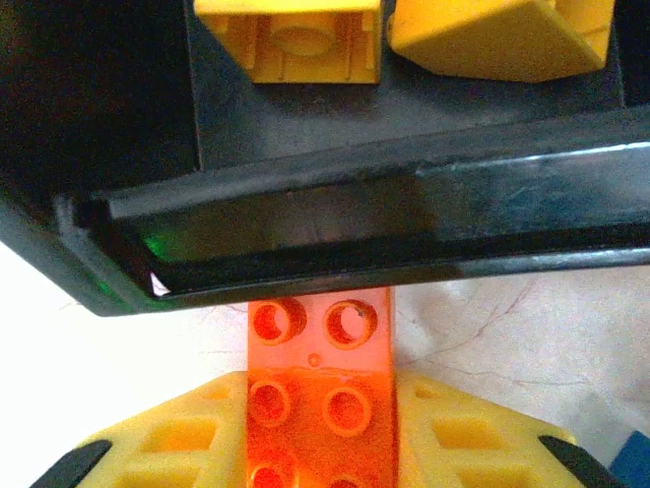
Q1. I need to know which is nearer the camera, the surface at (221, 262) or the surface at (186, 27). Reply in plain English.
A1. Of the surface at (221, 262) and the surface at (186, 27), the one in front from the camera's view is the surface at (221, 262).

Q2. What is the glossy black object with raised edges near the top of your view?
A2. A black plastic bin or tray

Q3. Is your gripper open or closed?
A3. It is closed around a brick, with the fingers held apart by it.

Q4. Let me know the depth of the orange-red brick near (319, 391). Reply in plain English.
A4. Relative to the camera, the orange-red brick near (319, 391) sits at a depth of 7.7 cm.

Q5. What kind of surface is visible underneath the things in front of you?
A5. A whitish surface with faint, thin dark lines

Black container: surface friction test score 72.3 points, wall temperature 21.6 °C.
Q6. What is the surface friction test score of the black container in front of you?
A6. The black container's surface friction test score is 72.3 points.

